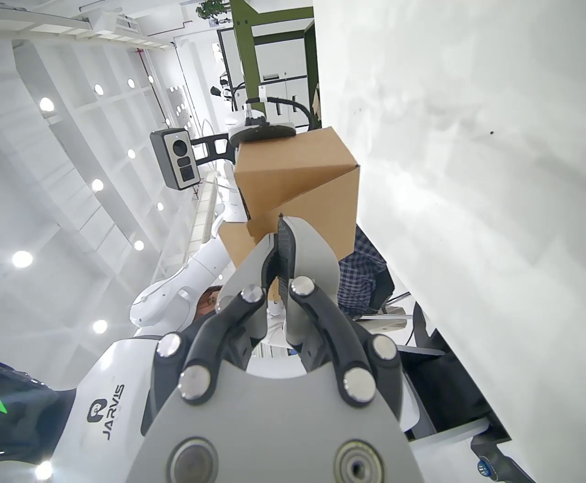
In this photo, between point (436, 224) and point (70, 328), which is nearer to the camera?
point (436, 224)

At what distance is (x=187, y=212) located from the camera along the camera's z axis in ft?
20.17

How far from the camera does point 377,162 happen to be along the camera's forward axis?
0.36 m

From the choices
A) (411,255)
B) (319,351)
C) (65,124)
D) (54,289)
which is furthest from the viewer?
(65,124)

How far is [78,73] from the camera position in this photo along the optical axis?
368.5cm

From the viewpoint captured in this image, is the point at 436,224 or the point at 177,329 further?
the point at 177,329

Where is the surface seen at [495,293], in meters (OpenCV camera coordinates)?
(0.206, 0.062, 0.199)

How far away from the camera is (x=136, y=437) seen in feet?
0.91

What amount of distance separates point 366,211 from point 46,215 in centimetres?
478.4

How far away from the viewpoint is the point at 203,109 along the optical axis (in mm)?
5830

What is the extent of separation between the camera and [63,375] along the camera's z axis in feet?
8.69

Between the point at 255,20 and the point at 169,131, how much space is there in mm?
691

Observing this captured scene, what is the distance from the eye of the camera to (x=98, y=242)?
12.235ft

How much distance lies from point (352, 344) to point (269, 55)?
1.21 m

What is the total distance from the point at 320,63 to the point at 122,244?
5023mm

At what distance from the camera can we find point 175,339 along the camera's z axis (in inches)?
2.81

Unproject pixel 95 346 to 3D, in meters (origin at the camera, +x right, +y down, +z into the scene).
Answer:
(-2.995, 1.809, 3.207)
